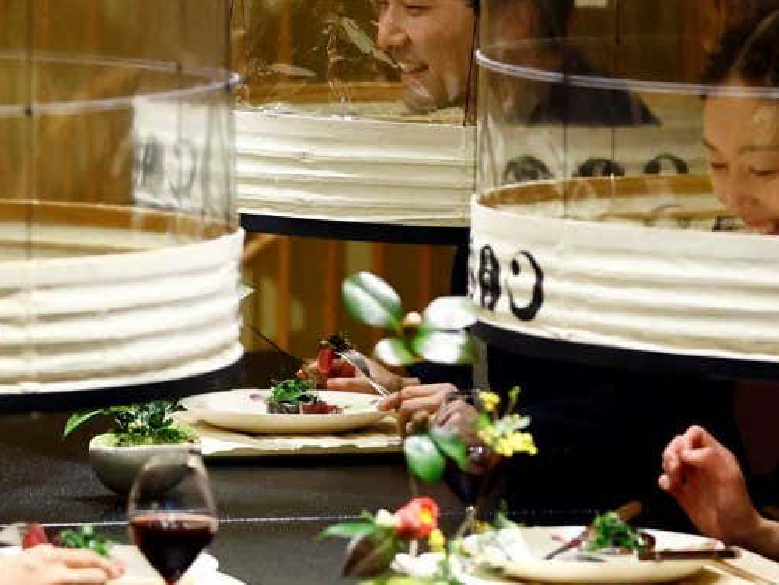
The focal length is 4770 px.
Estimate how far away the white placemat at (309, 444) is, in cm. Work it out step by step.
Edges: (195, 444), (399, 448)
Real span ≈ 27.9 cm
Span in the image = √((399 - 195)² + (448 - 444)²) = 204 px
Distance from the camera = focal length × real span / span in the image = 4770 × 27.9 / 204 = 652.4 cm
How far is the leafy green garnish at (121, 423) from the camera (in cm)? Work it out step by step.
Edges: (62, 433), (192, 426)
Real span ≈ 16.8 cm
Span in the image = √((192 - 62)² + (433 - 426)²) = 130 px
Distance from the camera = focal length × real span / span in the image = 4770 × 16.8 / 130 = 616.4 cm
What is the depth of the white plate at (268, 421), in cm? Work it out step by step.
Edges: (184, 411), (387, 412)
Real span ≈ 28.1 cm
Span in the image = √((387 - 184)² + (412 - 411)²) = 203 px
Distance from the camera = focal length × real span / span in the image = 4770 × 28.1 / 203 = 660.3 cm
